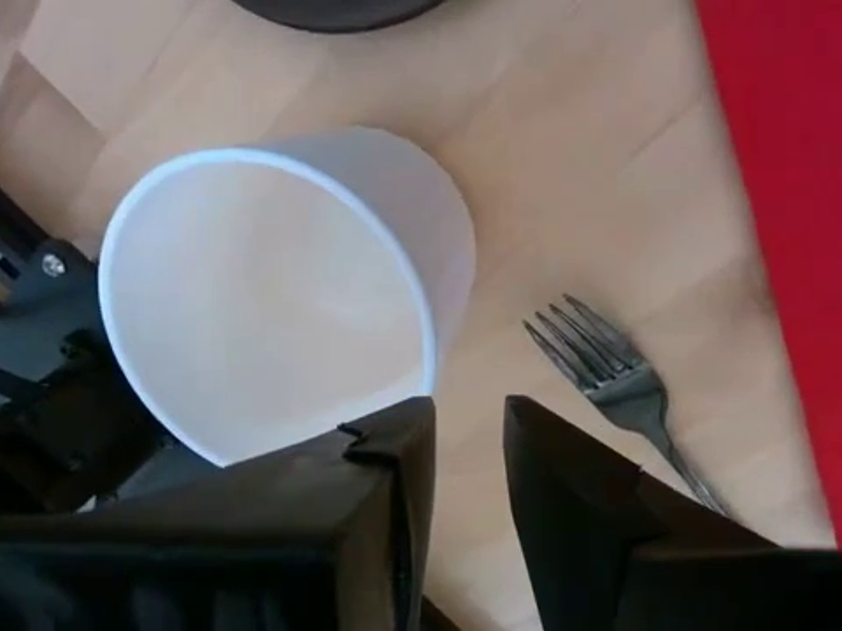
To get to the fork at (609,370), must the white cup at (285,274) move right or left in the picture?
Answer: right
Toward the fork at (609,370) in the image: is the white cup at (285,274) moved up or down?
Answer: down
